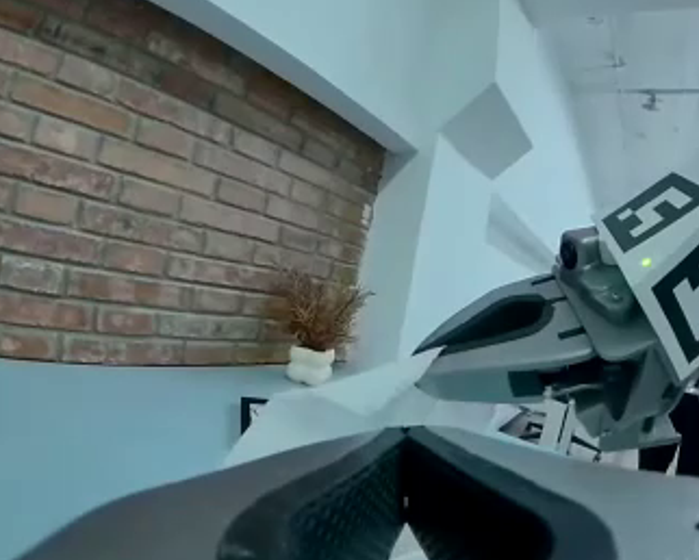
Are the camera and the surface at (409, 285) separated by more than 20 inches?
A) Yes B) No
A
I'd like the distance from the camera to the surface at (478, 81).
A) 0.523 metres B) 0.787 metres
B
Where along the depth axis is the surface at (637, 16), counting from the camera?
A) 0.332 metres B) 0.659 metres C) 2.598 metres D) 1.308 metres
D
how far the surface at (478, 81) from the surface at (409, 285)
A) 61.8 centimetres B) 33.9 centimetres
A
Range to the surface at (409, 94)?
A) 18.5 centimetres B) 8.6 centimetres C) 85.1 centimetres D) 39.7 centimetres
C
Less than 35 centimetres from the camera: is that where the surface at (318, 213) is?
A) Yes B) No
B
